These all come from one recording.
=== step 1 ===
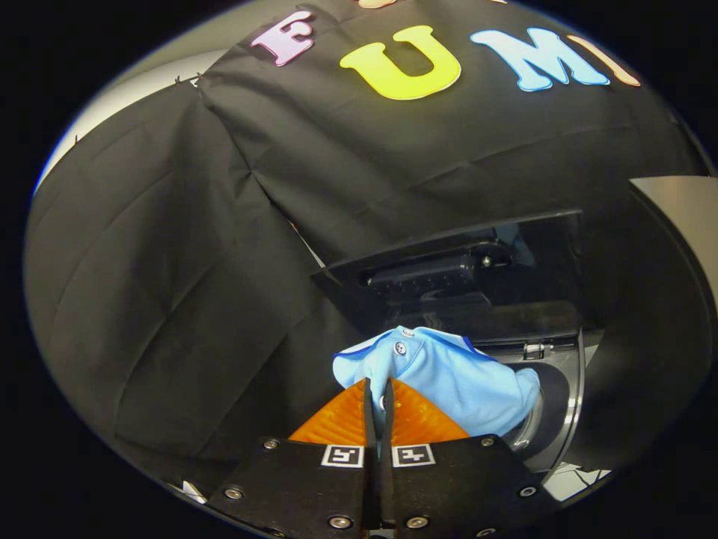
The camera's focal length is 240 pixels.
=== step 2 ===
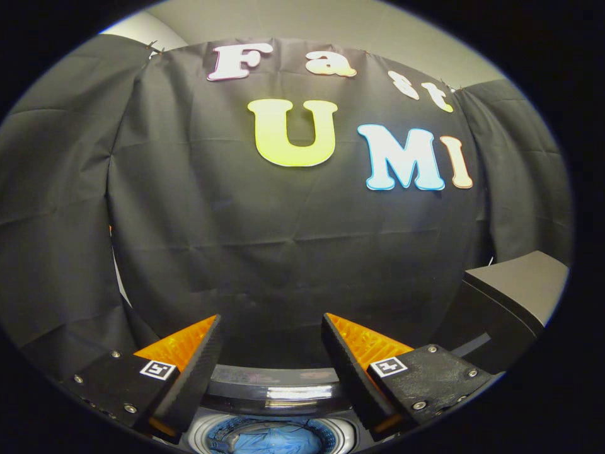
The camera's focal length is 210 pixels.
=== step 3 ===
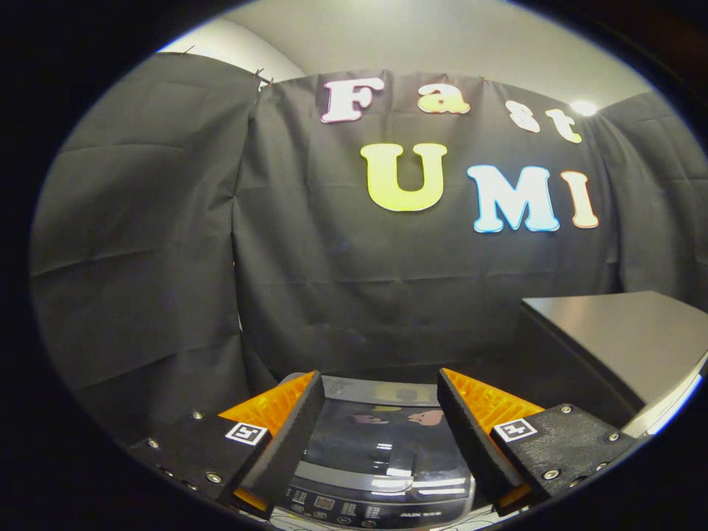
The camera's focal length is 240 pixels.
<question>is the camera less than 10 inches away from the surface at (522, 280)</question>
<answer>No</answer>
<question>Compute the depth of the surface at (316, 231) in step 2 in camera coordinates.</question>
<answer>27.8 inches</answer>
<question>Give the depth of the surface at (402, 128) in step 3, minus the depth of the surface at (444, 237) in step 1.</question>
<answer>23.2 inches</answer>
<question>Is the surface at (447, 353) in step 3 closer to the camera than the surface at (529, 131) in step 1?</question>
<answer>No</answer>
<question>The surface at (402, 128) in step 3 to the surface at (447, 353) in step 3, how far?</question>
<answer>41.7 inches</answer>
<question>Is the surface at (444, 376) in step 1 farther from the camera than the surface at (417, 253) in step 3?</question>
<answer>No</answer>
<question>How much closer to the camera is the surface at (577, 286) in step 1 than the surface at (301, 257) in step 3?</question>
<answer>25.9 inches</answer>
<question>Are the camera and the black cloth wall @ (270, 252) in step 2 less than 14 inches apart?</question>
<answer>No</answer>
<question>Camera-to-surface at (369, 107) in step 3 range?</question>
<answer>32.6 inches</answer>
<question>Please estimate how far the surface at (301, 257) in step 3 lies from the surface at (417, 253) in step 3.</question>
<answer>16.4 inches</answer>
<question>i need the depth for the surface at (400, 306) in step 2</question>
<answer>30.3 inches</answer>
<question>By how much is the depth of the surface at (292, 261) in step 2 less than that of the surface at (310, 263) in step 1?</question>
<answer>4.3 inches</answer>
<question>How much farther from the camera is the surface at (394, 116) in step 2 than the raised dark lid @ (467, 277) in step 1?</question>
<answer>17.6 inches</answer>
